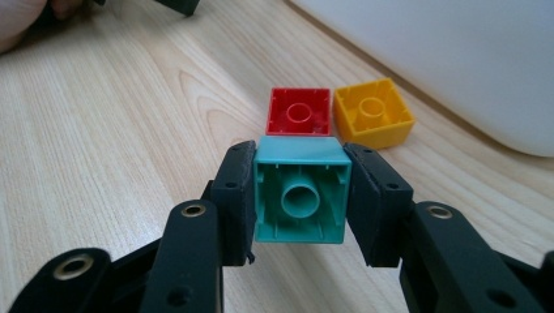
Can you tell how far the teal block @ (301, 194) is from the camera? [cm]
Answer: 9.9 cm.
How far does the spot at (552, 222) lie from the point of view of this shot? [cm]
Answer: 13.0 cm.
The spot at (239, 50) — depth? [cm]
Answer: 21.1 cm.
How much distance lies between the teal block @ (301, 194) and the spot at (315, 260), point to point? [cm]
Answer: 4.7 cm.
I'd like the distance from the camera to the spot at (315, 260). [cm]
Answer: 13.0 cm.
